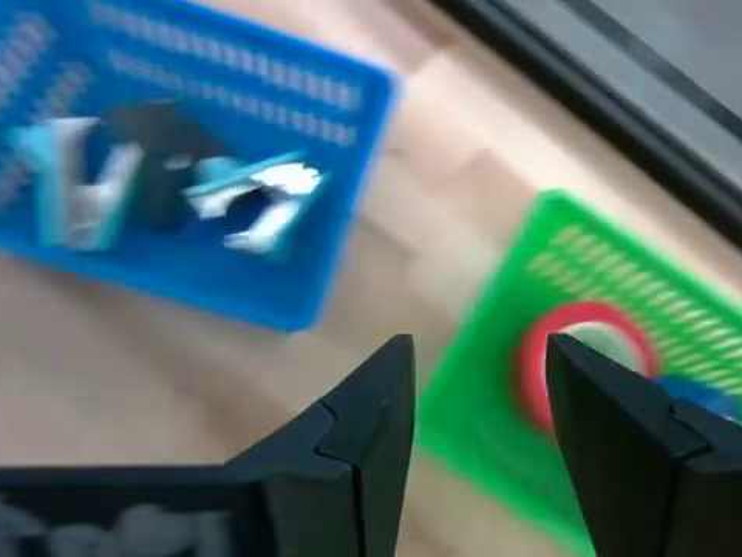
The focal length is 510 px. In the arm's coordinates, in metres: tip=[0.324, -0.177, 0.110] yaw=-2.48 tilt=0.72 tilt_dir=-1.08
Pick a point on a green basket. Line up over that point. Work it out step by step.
Green basket: pixel (651, 327)
Spot straight below the gripper: (427, 411)
Offset right in the picture: about 0.101 m
Offset up in the picture: about 0.038 m
Picture right, in the arm's axes = (cos(yaw), sin(yaw)) = (cos(-2.48), sin(-2.48)) = (-0.789, -0.614)
Picture up, in the arm's axes = (-sin(yaw), cos(yaw)) = (0.614, -0.789)
Move = offset right * picture right + offset up * picture up = 0.101 * (-0.789, -0.614) + 0.038 * (0.614, -0.789) = (-0.056, -0.092) m
Target = tip + move = (0.324, -0.177) + (-0.056, -0.092) = (0.268, -0.269) m
Length of the move = sqrt((-0.056)^2 + (-0.092)^2) = 0.108 m
Lined up before the move (within 0.02 m)? 0.108 >= 0.02, so no
